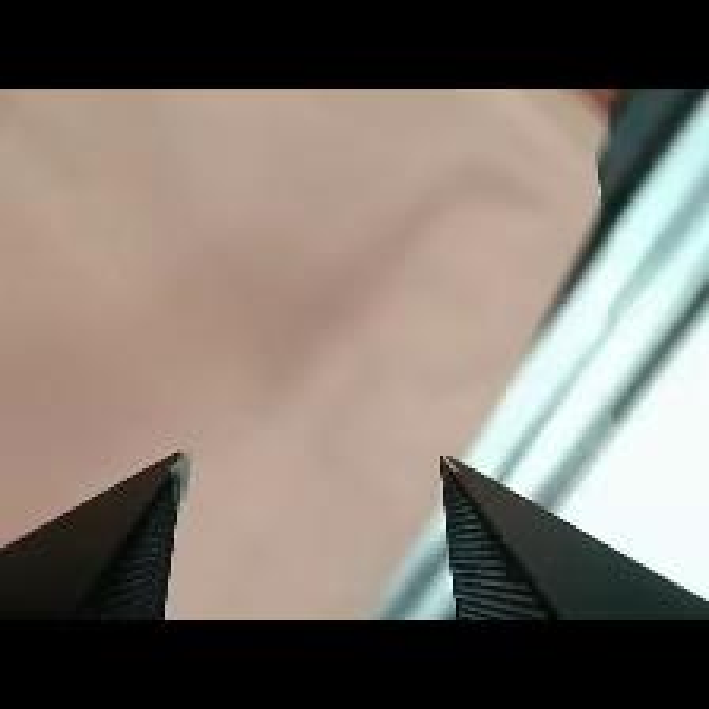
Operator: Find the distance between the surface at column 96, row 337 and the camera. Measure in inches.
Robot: Close to 12.5 inches.
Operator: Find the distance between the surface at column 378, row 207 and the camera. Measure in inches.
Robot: Close to 11.7 inches.
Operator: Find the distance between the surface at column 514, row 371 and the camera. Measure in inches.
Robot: Close to 11.6 inches.
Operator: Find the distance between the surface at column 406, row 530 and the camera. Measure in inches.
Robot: Close to 12.1 inches.
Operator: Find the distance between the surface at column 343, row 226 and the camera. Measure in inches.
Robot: Close to 11.8 inches.
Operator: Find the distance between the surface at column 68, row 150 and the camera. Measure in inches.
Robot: Close to 12.4 inches.
